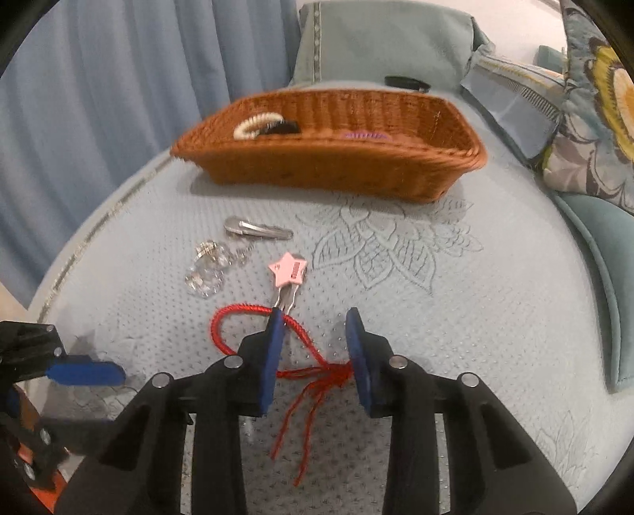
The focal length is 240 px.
### What's the depth to the point at [508, 233]? Answer in a sentence.
From where the picture was taken, the point at [508, 233] is about 6.8 in away.

### Tell me how far it is between the point at [136, 334] and the point at [258, 452]. Answer in a sentence.
As the crow flies, the point at [136, 334] to the point at [258, 452] is 4.7 in.

### Work out how far the point at [258, 452] is from the camera's viewpoint. Answer in a sentence.
Seen from the camera, the point at [258, 452] lies at a depth of 3.5 in.

